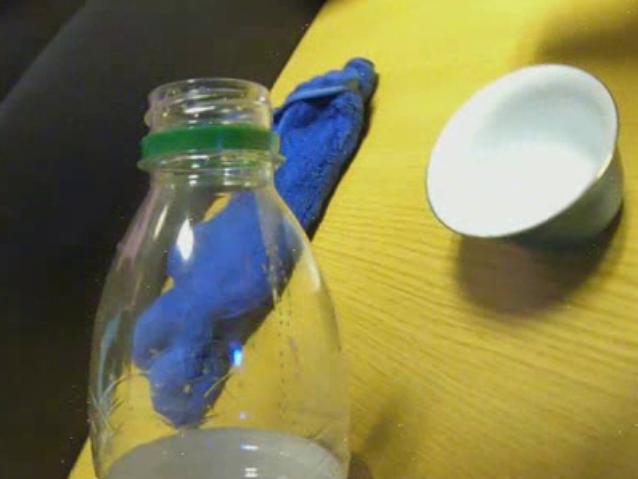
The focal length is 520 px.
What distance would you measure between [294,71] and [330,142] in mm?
244

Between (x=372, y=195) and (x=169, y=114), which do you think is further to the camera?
(x=372, y=195)

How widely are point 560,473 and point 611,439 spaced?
0.082 ft

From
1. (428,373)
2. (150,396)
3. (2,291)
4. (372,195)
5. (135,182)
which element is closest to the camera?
(150,396)

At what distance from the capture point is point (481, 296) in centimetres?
24.2

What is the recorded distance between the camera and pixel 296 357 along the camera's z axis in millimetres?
94

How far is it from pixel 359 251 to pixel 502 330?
0.130 metres

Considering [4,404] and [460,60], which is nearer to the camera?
[460,60]

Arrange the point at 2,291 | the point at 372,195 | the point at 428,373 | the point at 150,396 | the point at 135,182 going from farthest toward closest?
the point at 135,182, the point at 2,291, the point at 372,195, the point at 428,373, the point at 150,396

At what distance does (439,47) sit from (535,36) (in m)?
0.101

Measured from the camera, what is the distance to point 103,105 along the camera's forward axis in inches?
18.45

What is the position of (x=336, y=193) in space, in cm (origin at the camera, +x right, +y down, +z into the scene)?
(1.4, -3.9, 39.0)

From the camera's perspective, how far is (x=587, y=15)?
0.928 ft

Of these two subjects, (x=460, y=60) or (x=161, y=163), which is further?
(x=460, y=60)

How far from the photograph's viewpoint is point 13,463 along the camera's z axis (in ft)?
1.450

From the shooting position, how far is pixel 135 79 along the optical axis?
1.604 feet

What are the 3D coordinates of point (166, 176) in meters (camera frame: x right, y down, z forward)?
(-0.029, -0.015, 0.097)

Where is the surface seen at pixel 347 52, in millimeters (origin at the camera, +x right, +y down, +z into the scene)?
(38, -227, 523)

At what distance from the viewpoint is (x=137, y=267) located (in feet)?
0.301

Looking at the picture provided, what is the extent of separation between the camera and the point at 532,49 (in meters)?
0.310

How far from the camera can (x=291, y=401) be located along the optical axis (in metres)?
0.092

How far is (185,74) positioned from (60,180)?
190 mm

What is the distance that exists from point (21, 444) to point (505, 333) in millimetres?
499
